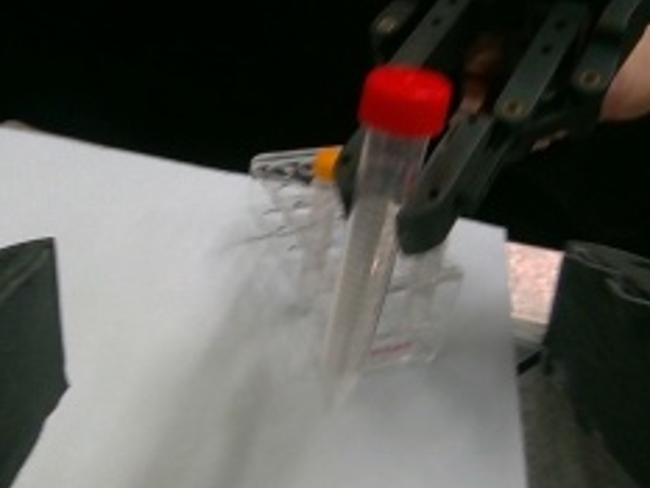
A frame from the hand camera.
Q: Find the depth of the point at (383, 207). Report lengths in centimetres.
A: 16.8cm.
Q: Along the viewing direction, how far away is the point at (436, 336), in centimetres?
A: 41.0cm, roughly.
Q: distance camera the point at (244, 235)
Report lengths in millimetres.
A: The depth is 484mm.
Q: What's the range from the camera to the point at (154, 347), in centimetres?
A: Around 37.4cm.
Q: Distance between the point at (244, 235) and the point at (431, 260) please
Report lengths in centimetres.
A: Estimated: 17.8cm.
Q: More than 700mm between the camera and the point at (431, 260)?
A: nope
